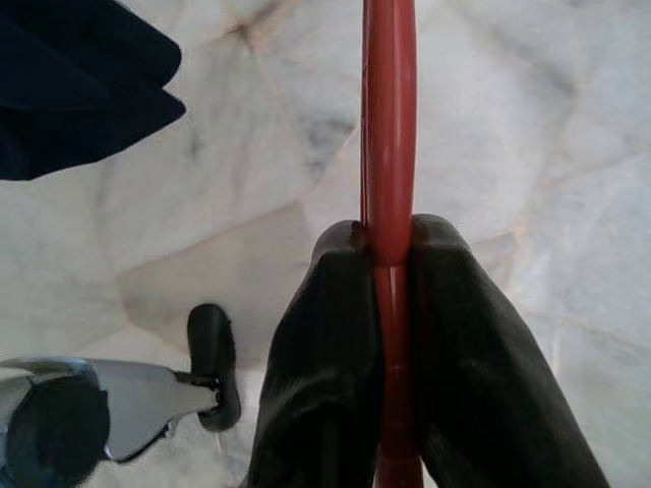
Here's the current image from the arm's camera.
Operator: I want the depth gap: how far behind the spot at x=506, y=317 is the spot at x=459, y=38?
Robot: 58.6 cm.
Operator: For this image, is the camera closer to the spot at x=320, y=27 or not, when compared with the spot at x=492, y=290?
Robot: No.
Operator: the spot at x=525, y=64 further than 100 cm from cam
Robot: No.
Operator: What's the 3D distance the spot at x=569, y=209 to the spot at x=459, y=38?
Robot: 31.6 cm.
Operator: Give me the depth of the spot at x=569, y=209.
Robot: 60.9 cm.
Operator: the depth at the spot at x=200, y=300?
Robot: 65.3 cm.
